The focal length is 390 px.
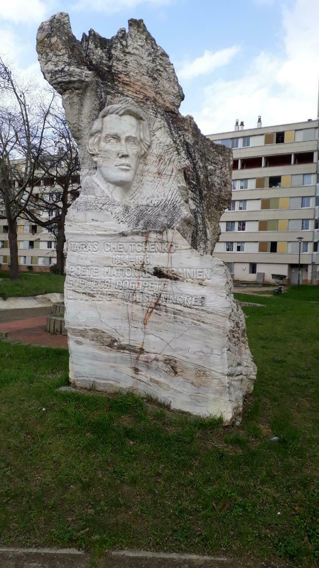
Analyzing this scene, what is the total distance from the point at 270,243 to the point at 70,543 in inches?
1285

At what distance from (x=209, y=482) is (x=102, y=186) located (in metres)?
3.11

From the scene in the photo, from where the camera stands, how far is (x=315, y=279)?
31.3 metres

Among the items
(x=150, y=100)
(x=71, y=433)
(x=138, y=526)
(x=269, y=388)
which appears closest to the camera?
(x=138, y=526)

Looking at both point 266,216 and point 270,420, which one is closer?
point 270,420

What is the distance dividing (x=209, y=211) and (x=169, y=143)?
1034 mm

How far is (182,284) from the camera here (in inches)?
149

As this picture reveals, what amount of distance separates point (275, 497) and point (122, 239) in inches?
105

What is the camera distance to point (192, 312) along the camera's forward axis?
374 cm

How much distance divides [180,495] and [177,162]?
129 inches

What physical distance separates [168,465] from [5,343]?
15.0 ft

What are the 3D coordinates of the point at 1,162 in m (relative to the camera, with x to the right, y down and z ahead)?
(-6.24, -4.78, 15.24)

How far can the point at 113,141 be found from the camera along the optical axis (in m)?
4.21

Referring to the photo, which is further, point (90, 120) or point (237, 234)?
point (237, 234)

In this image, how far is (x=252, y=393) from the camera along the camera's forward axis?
4.76 metres

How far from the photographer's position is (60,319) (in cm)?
823

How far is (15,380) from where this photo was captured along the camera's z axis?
186 inches

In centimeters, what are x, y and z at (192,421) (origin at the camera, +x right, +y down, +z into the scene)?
(31, 130, 365)

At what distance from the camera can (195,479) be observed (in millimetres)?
2988

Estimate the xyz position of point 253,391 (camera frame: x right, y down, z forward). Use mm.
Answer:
(1171, 1337, 4832)

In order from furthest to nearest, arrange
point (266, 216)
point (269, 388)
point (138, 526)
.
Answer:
point (266, 216) → point (269, 388) → point (138, 526)

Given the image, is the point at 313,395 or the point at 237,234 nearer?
the point at 313,395

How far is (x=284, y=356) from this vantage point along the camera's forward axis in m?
7.00
